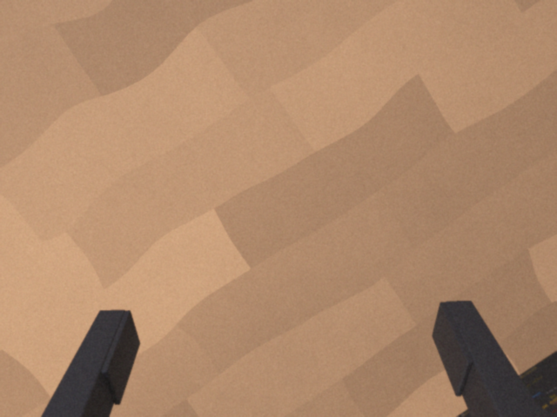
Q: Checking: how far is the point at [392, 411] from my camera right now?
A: The camera is 25.3 centimetres from the point at [392, 411].
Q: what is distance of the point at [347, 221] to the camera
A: It's 23.2 centimetres away.
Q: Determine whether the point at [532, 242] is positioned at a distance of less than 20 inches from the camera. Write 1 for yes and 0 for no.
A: 1
